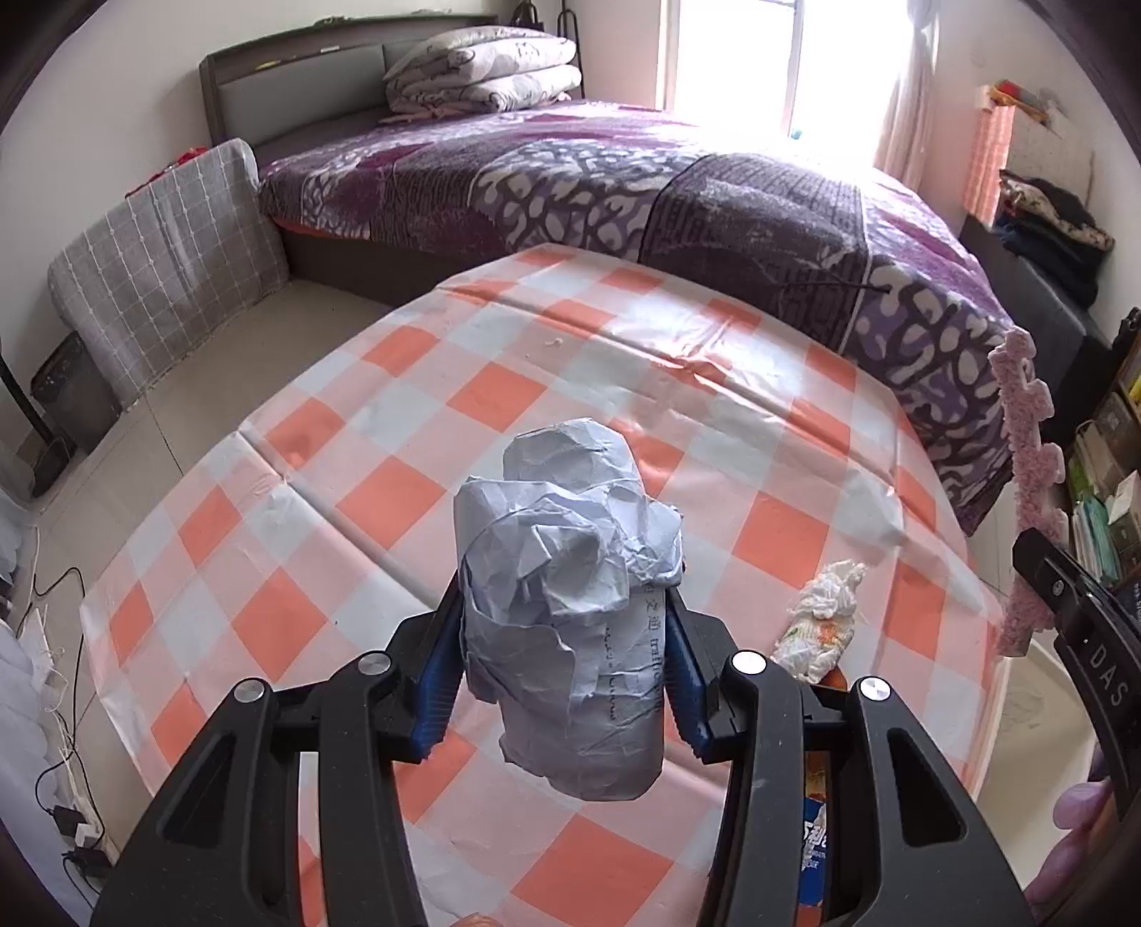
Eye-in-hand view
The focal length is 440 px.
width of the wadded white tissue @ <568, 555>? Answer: approx. 4.1 cm
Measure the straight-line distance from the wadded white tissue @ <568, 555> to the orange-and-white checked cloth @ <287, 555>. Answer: approx. 24.2 cm
